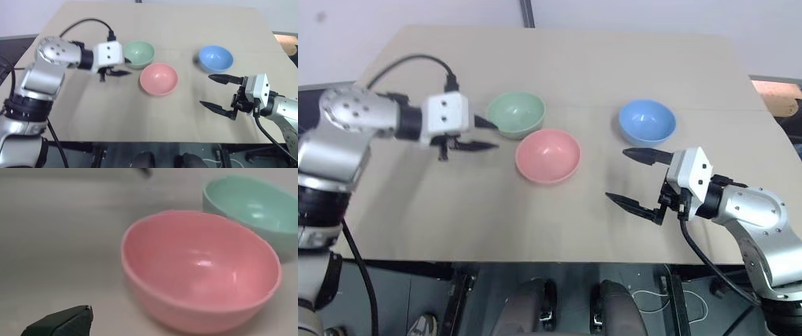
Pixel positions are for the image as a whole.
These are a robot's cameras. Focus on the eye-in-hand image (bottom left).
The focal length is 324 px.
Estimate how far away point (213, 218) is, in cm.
31.5
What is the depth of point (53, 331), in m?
0.075
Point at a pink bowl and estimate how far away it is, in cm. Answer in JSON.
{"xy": [199, 272], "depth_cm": 32.3}
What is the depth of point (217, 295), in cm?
30.6
